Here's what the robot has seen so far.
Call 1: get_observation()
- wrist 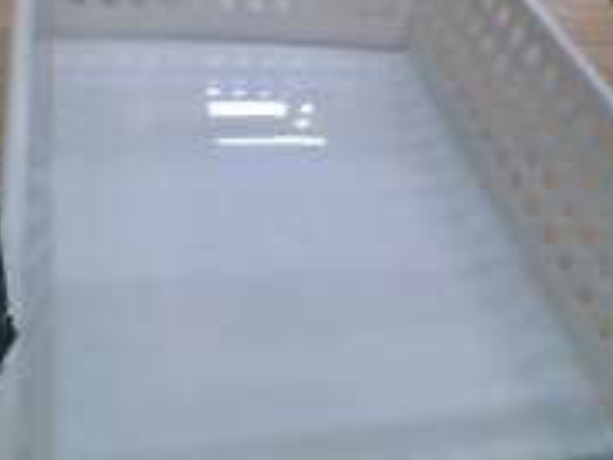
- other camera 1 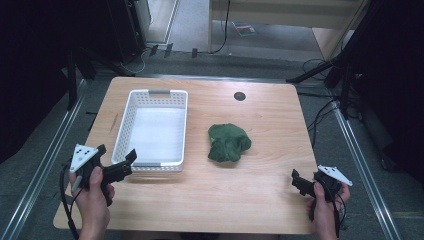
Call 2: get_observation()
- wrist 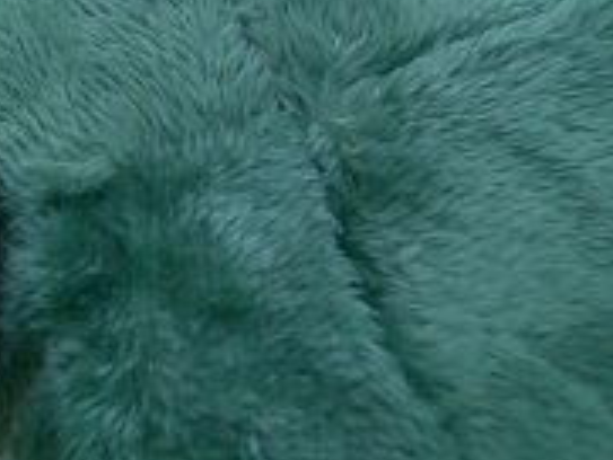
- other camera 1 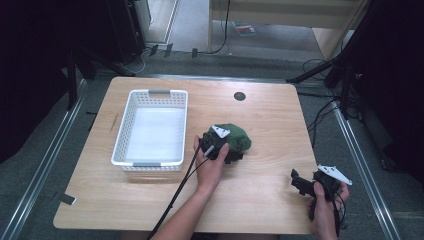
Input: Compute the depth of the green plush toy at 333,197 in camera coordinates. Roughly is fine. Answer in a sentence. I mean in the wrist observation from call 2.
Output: The depth is 0.08 m.
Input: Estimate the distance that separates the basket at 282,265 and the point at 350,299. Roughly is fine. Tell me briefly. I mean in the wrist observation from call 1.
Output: Approximately 0.03 m.
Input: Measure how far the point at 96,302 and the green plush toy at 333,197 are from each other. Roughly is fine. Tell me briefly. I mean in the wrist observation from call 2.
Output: Roughly 0.03 m in a straight line.
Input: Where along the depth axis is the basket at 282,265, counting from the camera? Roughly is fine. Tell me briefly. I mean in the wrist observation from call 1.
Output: Somewhere near 0.29 m.
